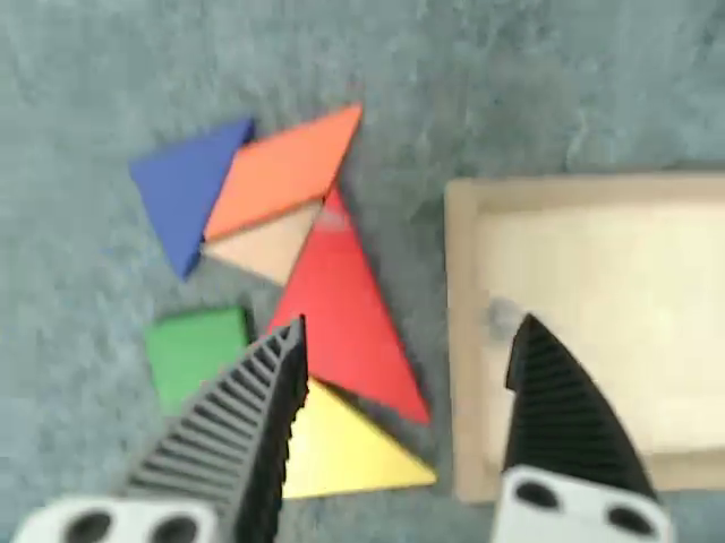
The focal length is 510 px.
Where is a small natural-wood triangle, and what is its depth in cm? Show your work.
Position in the image: (266, 243)
Edge pixels: (260, 224), (283, 283)
Size in the image = √((283 - 260)² + (283 - 224)²) = 63 px
Real size ≈ 2.4 cm
Depth = focal length · real size / size in the image = 510 · 2.4 / 63 = 19.4 cm
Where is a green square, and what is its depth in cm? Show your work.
Position in the image: (194, 351)
Edge pixels: (152, 378), (237, 305)
Size in the image = √((237 - 152)² + (378 - 305)²) = 112 px
Real size ≈ 4.0 cm
Depth = focal length · real size / size in the image = 510 · 4.0 / 112 = 18.2 cm
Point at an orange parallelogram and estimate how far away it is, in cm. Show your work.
Position in the image: (282, 169)
Edge pixels: (269, 136), (297, 208)
Size in the image = √((297 - 269)² + (208 - 136)²) = 77 px
Real size ≈ 2.8 cm
Depth = focal length · real size / size in the image = 510 · 2.8 / 77 = 18.5 cm
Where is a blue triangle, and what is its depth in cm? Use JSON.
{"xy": [187, 187], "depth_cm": 18.5}
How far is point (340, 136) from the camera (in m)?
0.187
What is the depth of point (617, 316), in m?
0.203
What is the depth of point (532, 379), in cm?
10.0
